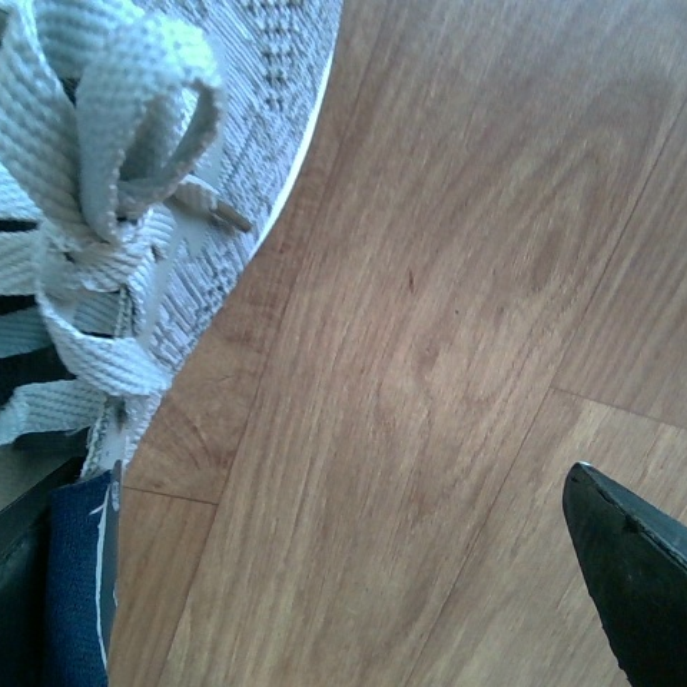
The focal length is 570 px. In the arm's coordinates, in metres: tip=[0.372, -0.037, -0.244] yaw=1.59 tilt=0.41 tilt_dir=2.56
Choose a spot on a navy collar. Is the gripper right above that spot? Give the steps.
Navy collar: pixel (82, 587)
Going straight down, the gripper lands at: (237, 367)
Error right in the picture ~ -0.040 m
Error up in the picture ~ -0.005 m
Picture right, in the arm's axes = (cos(yaw), sin(yaw)) = (cos(1.59), sin(1.59)) = (-0.019, 1.000)
Picture up, in the arm's axes = (-sin(yaw), cos(yaw)) = (-1.000, -0.019)
Move = error right * picture right + error up * picture up = -0.040 * (-0.019, 1.000) + (-0.005) * (-1.000, -0.019) = (0.006, -0.040) m
Target = tip + move = (0.372, -0.037) + (0.006, -0.040) = (0.378, -0.077) m
Distance to move = sqrt(0.006**2 + (-0.040)**2) = 0.040 m
Lined up (within 0.02 m)? 0.040 >= 0.02, so no
